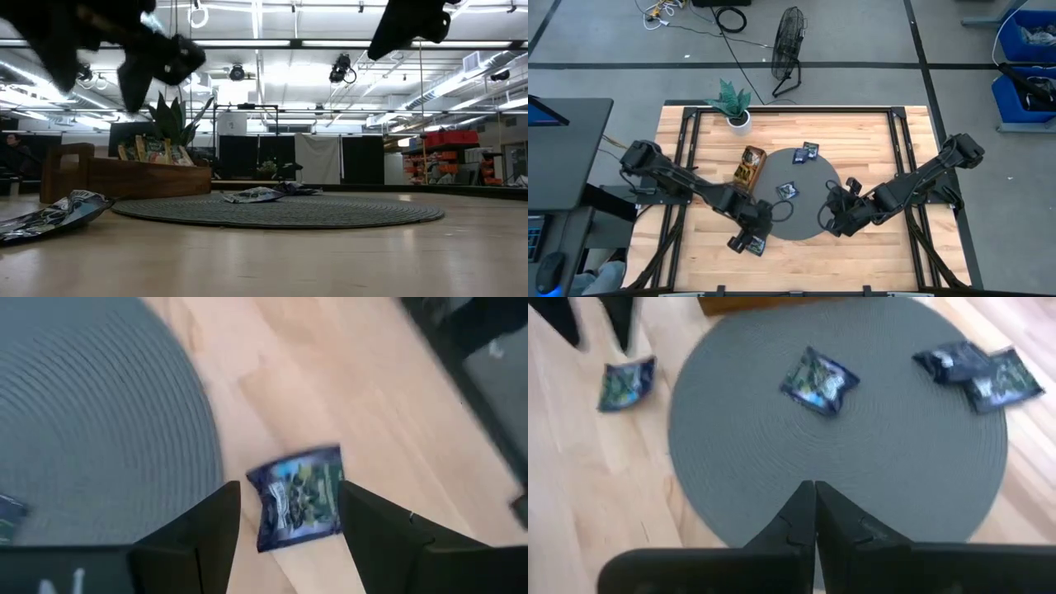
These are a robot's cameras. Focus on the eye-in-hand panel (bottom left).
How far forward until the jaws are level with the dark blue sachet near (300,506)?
6.5 centimeters
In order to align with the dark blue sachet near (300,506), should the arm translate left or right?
right
